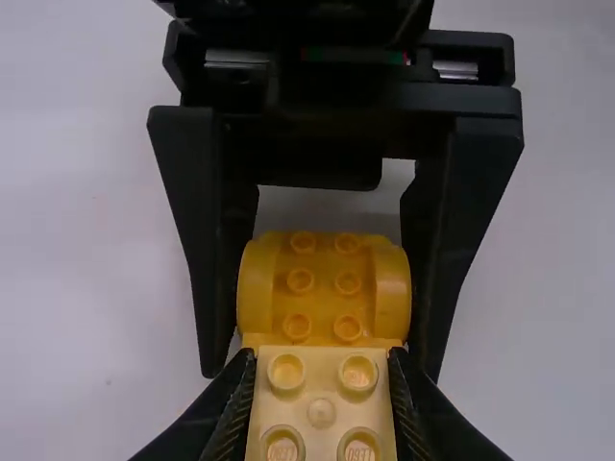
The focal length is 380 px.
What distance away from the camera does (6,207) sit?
0.568ft

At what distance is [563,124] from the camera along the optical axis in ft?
0.726

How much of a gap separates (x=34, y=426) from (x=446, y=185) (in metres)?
0.148

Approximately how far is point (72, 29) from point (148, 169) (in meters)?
0.173

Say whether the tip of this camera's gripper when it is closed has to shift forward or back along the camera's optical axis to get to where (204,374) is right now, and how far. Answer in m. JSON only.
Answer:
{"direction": "forward", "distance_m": 0.020}

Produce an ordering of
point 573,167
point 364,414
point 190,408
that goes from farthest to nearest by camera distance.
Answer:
point 573,167 → point 364,414 → point 190,408

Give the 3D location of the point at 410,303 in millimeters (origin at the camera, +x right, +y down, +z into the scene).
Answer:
(29, 21, 113)

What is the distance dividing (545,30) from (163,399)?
0.356 meters

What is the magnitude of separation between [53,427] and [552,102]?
29.9cm

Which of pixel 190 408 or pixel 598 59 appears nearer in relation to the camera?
pixel 190 408

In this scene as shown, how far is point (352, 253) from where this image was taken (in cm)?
12.2

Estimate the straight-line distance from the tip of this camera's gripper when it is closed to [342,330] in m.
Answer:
0.020

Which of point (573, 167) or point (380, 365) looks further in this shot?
point (573, 167)

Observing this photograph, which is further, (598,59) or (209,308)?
(598,59)

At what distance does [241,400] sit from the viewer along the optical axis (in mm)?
75

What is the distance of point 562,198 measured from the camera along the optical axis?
0.610 feet

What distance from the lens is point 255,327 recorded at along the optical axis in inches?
4.46

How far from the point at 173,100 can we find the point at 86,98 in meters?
0.052

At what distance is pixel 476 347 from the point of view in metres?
0.140

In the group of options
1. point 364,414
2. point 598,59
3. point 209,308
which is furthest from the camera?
point 598,59

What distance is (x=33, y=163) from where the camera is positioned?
19.0cm

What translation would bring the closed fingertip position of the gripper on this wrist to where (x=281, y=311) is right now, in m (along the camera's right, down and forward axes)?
(-0.011, -0.011, 0.020)

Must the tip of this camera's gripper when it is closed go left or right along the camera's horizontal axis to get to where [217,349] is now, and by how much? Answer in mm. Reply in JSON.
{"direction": "left", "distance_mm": 30}

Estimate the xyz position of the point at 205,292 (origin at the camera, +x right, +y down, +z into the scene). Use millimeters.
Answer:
(-32, 17, 110)

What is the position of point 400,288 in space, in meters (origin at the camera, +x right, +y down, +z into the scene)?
(0.025, 0.016, 0.113)

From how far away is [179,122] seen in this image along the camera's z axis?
9.9cm

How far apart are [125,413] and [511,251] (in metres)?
0.165
